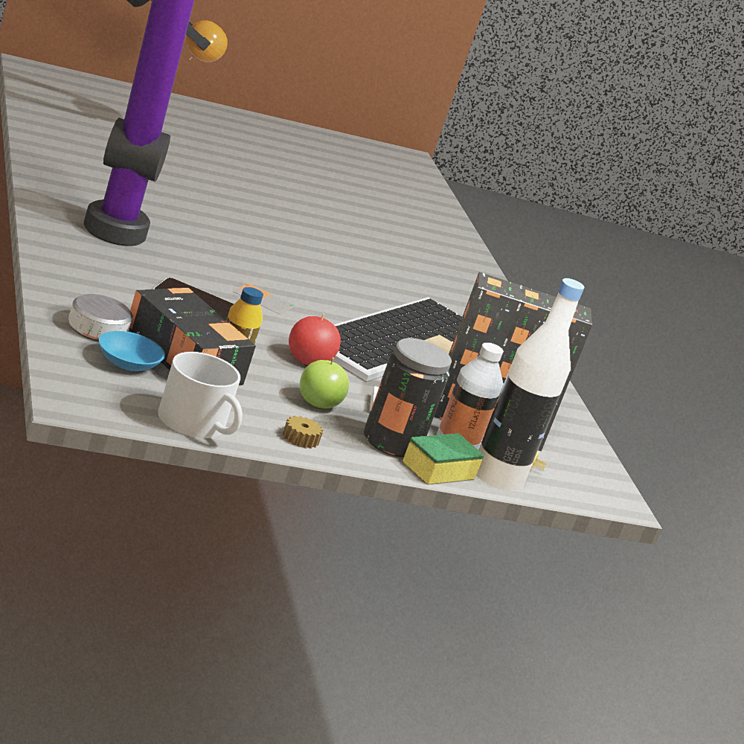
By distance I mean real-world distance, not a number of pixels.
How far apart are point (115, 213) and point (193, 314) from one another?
1.209ft

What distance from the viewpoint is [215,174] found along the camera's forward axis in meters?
3.222

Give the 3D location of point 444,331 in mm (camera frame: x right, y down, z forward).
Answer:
(115, -64, 2861)

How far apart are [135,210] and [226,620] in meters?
0.840

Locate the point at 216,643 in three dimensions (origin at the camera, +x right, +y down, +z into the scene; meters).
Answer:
(-0.274, 0.480, 3.191)

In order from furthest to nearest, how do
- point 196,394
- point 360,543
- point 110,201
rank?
point 360,543 > point 110,201 > point 196,394

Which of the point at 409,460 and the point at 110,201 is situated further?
the point at 110,201

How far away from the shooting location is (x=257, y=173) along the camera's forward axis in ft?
10.811

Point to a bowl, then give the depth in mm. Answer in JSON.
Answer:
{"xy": [131, 350], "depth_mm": 2481}

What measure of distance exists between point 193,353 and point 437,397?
334mm

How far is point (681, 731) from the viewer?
3.409 metres

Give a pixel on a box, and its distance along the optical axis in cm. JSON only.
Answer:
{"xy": [188, 327], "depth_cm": 246.5}

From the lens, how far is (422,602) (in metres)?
3.533

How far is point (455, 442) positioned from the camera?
8.080 feet

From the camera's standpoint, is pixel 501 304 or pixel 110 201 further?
pixel 110 201

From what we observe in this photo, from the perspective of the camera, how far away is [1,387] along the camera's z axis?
377.2 centimetres

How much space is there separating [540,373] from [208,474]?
1.450 metres

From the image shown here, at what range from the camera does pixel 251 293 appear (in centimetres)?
251.2

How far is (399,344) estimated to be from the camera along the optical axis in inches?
95.51
